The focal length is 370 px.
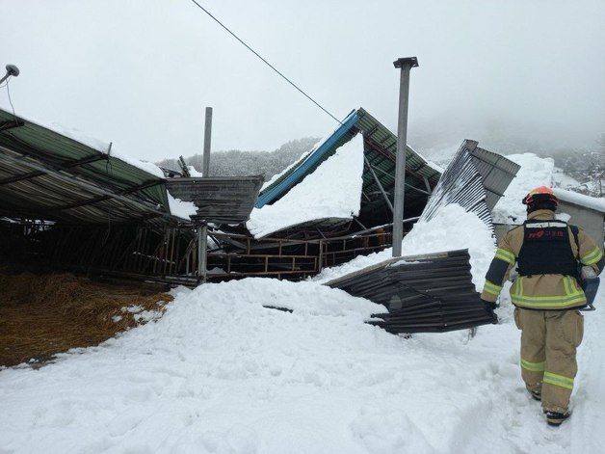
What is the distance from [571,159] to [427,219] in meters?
68.4

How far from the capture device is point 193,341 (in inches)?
193

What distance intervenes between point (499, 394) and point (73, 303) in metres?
6.70

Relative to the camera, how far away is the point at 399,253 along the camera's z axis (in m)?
6.16

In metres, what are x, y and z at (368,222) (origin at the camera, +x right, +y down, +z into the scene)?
(3.50, -0.26, 19.53)

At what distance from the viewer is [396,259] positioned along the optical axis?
4805mm

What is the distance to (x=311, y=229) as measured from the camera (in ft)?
40.4

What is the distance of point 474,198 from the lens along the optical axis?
32.5 feet

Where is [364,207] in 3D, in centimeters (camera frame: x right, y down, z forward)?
(305, -95, 1808)

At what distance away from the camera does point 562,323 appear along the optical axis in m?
3.19

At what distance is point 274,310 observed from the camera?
530cm

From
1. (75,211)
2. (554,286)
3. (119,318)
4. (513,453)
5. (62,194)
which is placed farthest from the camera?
(75,211)

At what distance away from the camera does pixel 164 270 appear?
8.07 m

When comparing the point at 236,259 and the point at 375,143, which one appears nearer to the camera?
the point at 236,259

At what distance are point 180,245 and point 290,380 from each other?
7606 millimetres

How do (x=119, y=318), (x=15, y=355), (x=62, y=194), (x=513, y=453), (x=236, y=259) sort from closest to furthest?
(x=513, y=453)
(x=15, y=355)
(x=119, y=318)
(x=62, y=194)
(x=236, y=259)

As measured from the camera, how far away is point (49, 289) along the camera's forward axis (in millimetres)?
7195

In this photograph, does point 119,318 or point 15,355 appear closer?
point 15,355

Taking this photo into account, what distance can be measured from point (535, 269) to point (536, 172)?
50.7 feet

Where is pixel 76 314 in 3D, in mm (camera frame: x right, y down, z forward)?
(-3806, 1477, 6207)

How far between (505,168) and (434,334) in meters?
9.06

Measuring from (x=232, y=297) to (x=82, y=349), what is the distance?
211 centimetres

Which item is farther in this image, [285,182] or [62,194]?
[285,182]
